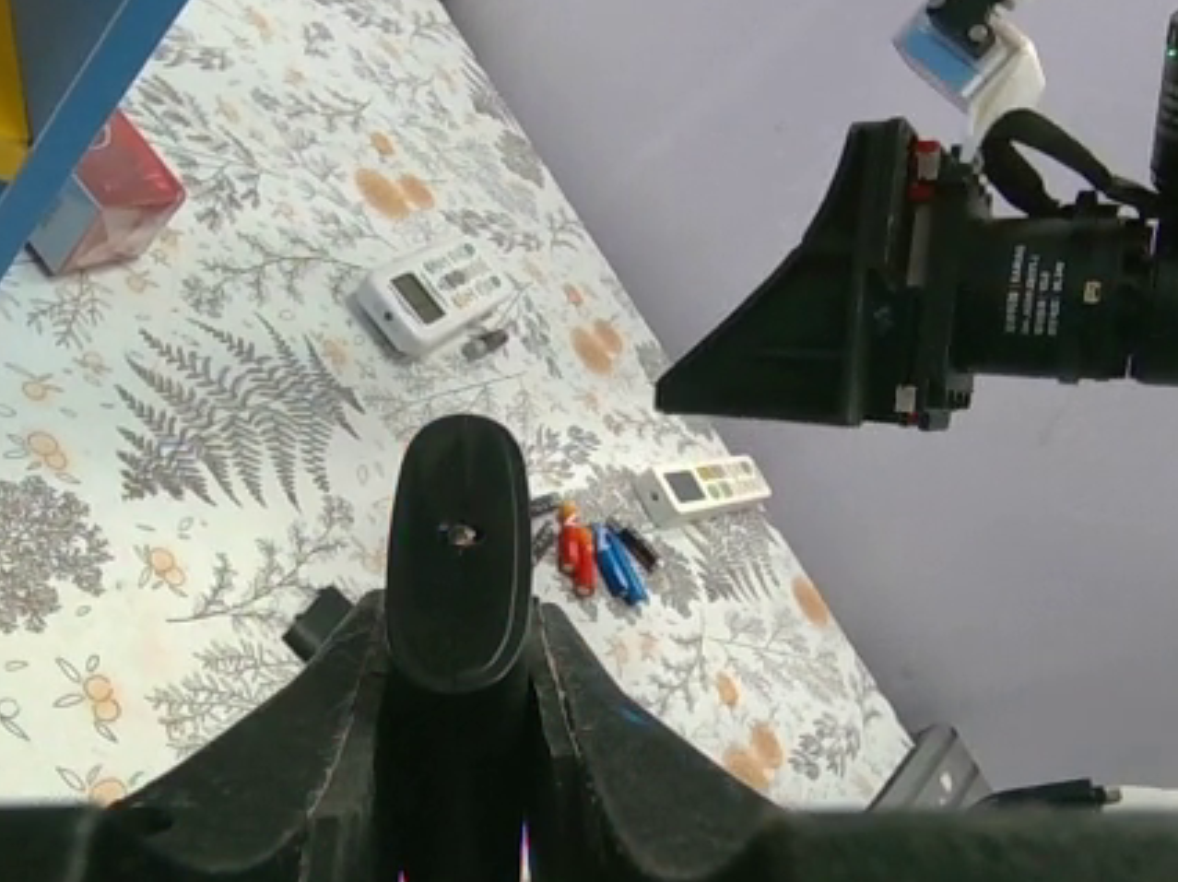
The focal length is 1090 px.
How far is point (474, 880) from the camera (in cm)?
11.3
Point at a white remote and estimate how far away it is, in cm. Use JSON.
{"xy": [432, 291], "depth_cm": 59.7}
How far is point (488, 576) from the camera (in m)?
0.104
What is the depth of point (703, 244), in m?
0.856
